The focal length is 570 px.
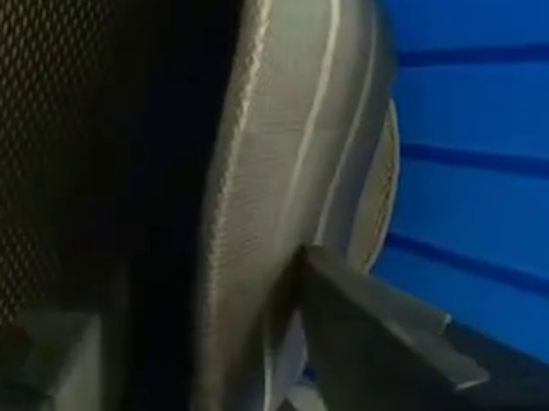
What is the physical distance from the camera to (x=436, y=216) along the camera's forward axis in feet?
0.64

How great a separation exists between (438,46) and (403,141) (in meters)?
0.03

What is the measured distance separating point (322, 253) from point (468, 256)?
0.302ft

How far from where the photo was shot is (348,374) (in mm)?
90

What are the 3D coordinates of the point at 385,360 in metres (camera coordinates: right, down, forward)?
(0.014, 0.020, 0.079)

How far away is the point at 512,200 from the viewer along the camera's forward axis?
0.17 m

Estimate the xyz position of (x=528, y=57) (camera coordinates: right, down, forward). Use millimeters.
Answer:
(68, -41, 169)

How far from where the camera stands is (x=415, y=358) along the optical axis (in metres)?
0.07

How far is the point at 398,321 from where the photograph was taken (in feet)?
0.26

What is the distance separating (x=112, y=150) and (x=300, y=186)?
0.152 feet

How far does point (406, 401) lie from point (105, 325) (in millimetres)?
39

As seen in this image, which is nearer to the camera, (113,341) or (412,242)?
(113,341)

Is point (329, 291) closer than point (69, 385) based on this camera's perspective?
No

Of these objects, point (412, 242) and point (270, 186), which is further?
point (412, 242)

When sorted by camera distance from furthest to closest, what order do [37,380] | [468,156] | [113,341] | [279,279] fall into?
[468,156], [279,279], [113,341], [37,380]

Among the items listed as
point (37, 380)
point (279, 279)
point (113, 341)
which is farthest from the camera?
point (279, 279)

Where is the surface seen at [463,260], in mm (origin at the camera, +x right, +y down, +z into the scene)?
(55, 16, 187)

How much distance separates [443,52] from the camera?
190 mm

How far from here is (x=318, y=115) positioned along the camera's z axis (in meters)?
0.11

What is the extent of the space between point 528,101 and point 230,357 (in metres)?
0.12

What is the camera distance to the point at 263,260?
9.4 centimetres

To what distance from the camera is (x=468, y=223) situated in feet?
0.61
